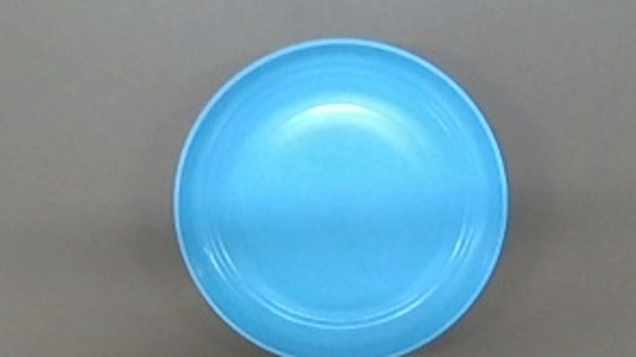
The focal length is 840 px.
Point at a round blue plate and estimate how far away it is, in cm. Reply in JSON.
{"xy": [342, 193], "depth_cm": 51.3}
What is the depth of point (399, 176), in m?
0.509
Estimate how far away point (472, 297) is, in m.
0.501
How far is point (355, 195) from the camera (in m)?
0.513
